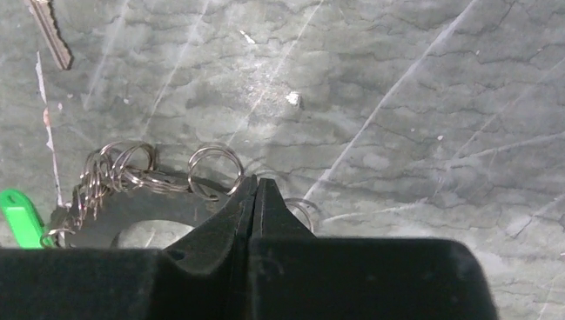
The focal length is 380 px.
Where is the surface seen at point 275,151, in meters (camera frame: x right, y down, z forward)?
(-0.003, -0.004, 0.159)

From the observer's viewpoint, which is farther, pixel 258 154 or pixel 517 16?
pixel 258 154

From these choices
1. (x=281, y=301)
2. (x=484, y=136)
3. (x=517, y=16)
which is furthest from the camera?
(x=484, y=136)

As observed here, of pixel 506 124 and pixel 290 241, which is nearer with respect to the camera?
pixel 290 241

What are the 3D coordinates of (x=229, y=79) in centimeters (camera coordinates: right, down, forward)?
(-2.1, -3.2, 14.7)

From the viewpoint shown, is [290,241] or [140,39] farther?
[140,39]

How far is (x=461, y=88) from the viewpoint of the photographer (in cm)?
13.1

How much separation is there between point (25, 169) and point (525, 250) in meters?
0.241

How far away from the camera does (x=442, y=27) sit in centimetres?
12.3

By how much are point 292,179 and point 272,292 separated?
0.131 metres

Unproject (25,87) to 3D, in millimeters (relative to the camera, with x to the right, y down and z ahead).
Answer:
(-120, -34, 171)

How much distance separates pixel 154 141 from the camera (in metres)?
0.170

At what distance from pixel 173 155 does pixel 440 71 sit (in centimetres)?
11.6

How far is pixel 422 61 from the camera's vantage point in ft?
0.423

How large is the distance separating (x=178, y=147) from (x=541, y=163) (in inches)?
5.67

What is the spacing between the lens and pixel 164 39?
0.476ft

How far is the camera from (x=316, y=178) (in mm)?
161

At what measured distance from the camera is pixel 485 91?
5.10 inches

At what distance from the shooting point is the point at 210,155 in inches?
6.57

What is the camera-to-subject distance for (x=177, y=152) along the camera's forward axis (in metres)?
0.170

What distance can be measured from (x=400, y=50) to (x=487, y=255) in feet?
0.314

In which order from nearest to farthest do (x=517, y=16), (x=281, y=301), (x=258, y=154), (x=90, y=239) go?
1. (x=281, y=301)
2. (x=517, y=16)
3. (x=258, y=154)
4. (x=90, y=239)

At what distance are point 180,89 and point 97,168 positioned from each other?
0.066 meters
